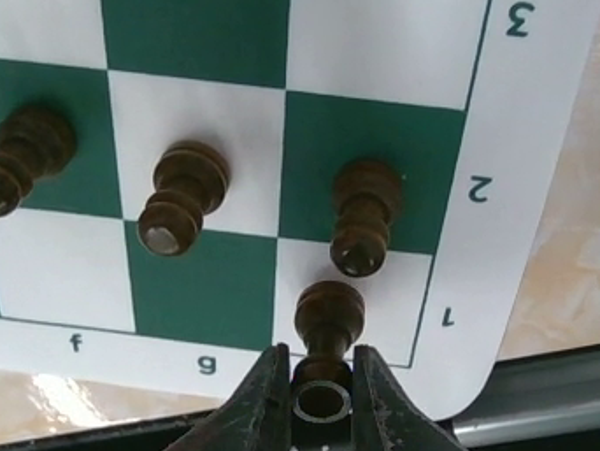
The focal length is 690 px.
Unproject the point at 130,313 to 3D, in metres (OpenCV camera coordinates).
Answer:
(-0.045, 0.023, 0.184)

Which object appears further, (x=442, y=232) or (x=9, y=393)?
(x=9, y=393)

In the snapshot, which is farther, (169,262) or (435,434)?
(169,262)

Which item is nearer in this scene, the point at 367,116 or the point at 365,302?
the point at 367,116

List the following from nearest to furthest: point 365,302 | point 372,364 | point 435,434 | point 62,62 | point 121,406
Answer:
point 435,434, point 372,364, point 62,62, point 365,302, point 121,406

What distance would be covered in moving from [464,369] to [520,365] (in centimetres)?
1.9

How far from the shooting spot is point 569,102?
13.7cm

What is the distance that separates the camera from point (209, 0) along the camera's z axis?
0.446 ft

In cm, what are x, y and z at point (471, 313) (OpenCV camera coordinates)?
(4.3, 2.2, 16.9)

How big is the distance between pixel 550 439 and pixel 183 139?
0.131m

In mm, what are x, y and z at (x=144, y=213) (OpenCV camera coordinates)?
(-30, -2, 137)

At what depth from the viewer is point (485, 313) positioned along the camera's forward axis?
0.169 metres

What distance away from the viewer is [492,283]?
0.536 feet

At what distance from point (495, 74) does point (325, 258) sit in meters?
0.058

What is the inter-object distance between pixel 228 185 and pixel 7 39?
0.054m

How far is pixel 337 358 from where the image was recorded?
0.137 meters

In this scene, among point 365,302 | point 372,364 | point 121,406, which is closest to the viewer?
point 372,364

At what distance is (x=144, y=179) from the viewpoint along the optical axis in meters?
0.160

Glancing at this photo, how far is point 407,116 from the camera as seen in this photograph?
0.143 metres

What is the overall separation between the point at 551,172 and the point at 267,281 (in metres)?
0.072

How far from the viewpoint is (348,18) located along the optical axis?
0.134m

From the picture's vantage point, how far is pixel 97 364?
0.645 ft

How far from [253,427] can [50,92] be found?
0.092m
